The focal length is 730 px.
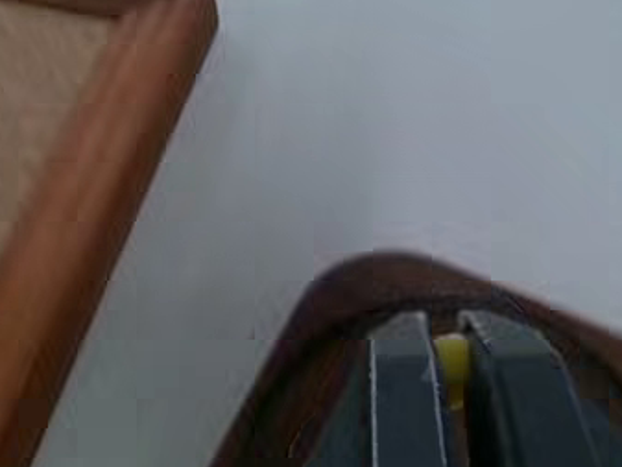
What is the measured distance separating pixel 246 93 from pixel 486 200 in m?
0.07

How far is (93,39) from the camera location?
0.21 m

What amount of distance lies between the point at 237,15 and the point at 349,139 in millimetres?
58

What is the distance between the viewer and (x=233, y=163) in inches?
7.63

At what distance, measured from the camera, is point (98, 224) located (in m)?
0.17

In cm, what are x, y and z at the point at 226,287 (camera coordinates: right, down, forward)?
(-2.0, 1.3, 17.3)

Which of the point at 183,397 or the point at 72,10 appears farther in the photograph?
the point at 72,10

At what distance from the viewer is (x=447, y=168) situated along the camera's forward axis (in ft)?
0.64

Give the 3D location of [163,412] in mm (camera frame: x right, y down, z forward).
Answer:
(-32, 38, 155)

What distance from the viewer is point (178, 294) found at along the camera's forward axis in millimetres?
172

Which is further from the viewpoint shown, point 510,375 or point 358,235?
point 358,235

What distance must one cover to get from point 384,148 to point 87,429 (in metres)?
0.10

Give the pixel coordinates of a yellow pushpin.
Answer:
(451, 364)

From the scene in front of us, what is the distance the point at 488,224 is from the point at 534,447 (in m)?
0.12

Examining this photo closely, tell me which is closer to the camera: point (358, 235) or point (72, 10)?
point (358, 235)

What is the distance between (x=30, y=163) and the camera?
0.19 metres

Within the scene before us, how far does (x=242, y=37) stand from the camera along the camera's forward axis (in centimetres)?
22.0

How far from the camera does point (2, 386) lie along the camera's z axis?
0.480 ft
